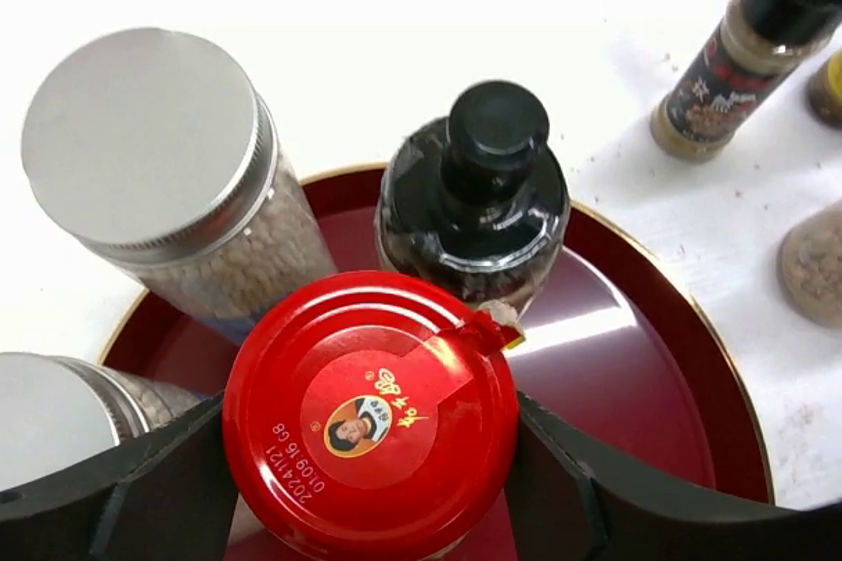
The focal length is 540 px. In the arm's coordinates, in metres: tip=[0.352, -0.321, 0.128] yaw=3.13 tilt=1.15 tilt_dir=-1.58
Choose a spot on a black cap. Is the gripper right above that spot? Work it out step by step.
Black cap: at (781, 21)
Where the gripper would land: (371, 400)
Error right in the image ~ 0.149 m
Error up in the image ~ 0.142 m
Image right, in the arm's axes = (cos(yaw), sin(yaw)) = (cos(3.13), sin(3.13)) = (-1.000, 0.012)
Image up, in the arm's axes = (-sin(yaw), cos(yaw)) = (-0.012, -1.000)
Move = error right * image right + error up * image up = 0.149 * (-1.000, 0.012) + 0.142 * (-0.012, -1.000) = (-0.151, -0.140) m
Target = tip + move = (0.352, -0.321) + (-0.151, -0.140) = (0.201, -0.461) m
Length of the move = sqrt((-0.151)**2 + (-0.140)**2) = 0.206 m
Lined up (within 0.02 m)? 0.206 >= 0.02, so no
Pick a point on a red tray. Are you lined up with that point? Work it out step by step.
Red tray: at (622, 356)
Where the gripper would land: (371, 400)
Error right in the image ~ 0.116 m
Error up in the image ~ 0.036 m
Image right, in the arm's axes = (cos(yaw), sin(yaw)) = (cos(3.13), sin(3.13)) = (-1.000, 0.012)
Image up, in the arm's axes = (-sin(yaw), cos(yaw)) = (-0.012, -1.000)
Move = error right * image right + error up * image up = 0.116 * (-1.000, 0.012) + 0.036 * (-0.012, -1.000) = (-0.116, -0.035) m
Target = tip + move = (0.352, -0.321) + (-0.116, -0.035) = (0.236, -0.356) m
Length of the move = sqrt((-0.116)**2 + (-0.035)**2) = 0.121 m
Lined up (within 0.02 m)? 0.121 >= 0.02, so no
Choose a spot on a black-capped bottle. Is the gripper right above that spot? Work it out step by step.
Black-capped bottle: at (474, 207)
Where the gripper would land: (371, 400)
Error right in the image ~ 0.028 m
Error up in the image ~ 0.050 m
Image right, in the arm's axes = (cos(yaw), sin(yaw)) = (cos(3.13), sin(3.13)) = (-1.000, 0.012)
Image up, in the arm's axes = (-sin(yaw), cos(yaw)) = (-0.012, -1.000)
Move = error right * image right + error up * image up = 0.028 * (-1.000, 0.012) + 0.050 * (-0.012, -1.000) = (-0.029, -0.050) m
Target = tip + move = (0.352, -0.321) + (-0.029, -0.050) = (0.323, -0.371) m
Length of the move = sqrt((-0.029)**2 + (-0.050)**2) = 0.058 m
Lined up (within 0.02 m)? 0.058 >= 0.02, so no
